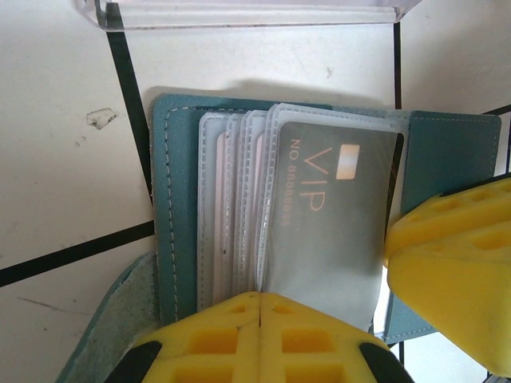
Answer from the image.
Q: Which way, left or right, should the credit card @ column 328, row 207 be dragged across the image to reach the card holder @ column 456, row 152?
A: right
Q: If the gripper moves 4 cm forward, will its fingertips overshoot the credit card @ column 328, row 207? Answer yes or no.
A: yes
